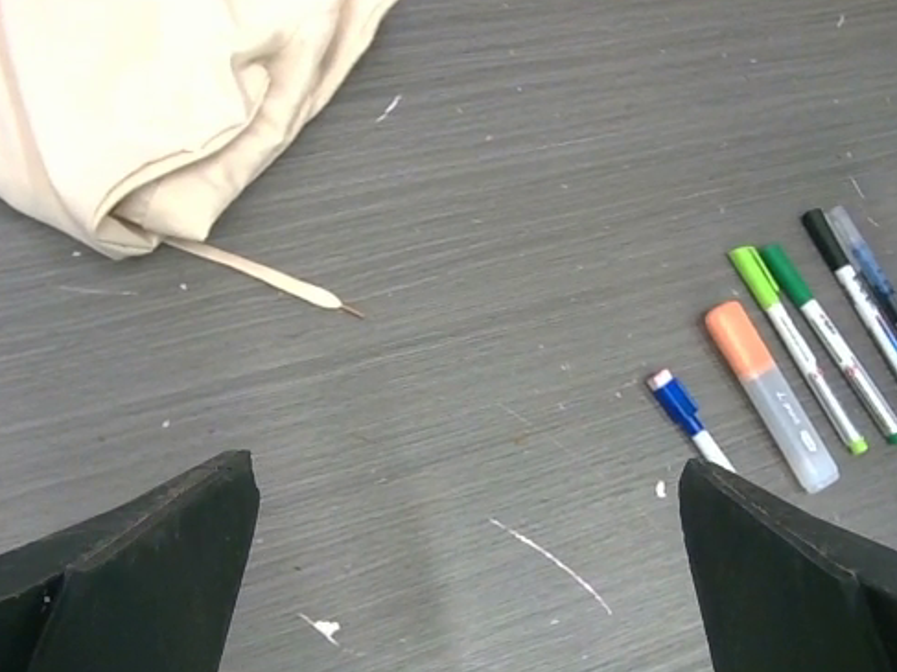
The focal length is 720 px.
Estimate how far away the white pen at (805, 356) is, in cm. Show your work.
Real span ≈ 14.2 cm
Opposite edges: (738, 246), (865, 452)
Span in the image = √((865 - 738)² + (452 - 246)²) = 242 px
Distance = focal length × real span / span in the image = 720 × 14.2 / 242 = 42.2 cm
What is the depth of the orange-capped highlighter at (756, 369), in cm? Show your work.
Real span ≈ 11.8 cm
Opposite edges: (717, 305), (826, 485)
Span in the image = √((826 - 717)² + (485 - 305)²) = 210 px
Distance = focal length × real span / span in the image = 720 × 11.8 / 210 = 40.5 cm
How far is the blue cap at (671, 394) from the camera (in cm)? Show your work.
Real span ≈ 4.0 cm
Opposite edges: (656, 374), (699, 432)
Span in the image = √((699 - 656)² + (432 - 374)²) = 72 px
Distance = focal length × real span / span in the image = 720 × 4.0 / 72 = 40.0 cm
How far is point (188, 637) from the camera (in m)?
0.11
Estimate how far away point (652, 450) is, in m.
0.40
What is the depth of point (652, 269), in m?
0.43
